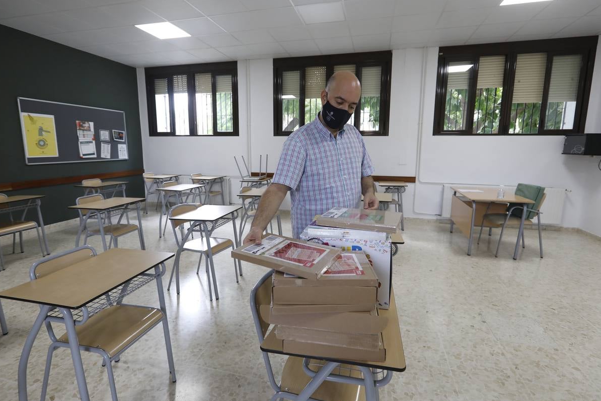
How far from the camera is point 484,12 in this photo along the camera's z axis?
382cm

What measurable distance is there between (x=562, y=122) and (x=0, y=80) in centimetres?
891

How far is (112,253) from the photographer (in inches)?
68.2

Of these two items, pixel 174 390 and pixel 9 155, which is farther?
pixel 9 155

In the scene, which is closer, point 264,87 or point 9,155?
point 9,155

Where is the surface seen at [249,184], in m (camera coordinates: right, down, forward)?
(-1.15, -0.38, 6.43)

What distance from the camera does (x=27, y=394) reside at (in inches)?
62.4

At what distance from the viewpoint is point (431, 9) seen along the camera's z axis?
12.2 ft

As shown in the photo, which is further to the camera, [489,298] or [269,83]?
[269,83]

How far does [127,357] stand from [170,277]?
3.30 ft

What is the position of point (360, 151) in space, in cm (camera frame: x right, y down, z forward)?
(38, -31, 182)

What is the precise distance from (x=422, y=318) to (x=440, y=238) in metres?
2.48

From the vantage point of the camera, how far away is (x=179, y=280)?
113 inches

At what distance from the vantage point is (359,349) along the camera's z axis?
794 mm

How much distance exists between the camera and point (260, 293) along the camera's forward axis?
1.18 m

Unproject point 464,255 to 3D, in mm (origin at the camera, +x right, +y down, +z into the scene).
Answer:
(2138, 704, 3859)

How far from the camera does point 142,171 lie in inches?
272

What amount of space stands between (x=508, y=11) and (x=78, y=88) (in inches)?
275

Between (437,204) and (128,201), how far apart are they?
5.15m

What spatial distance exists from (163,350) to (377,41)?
5231 mm

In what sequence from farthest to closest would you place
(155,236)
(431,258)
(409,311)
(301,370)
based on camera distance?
1. (155,236)
2. (431,258)
3. (409,311)
4. (301,370)

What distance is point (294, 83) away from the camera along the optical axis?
5943 millimetres

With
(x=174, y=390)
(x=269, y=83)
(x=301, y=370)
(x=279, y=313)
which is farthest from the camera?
(x=269, y=83)
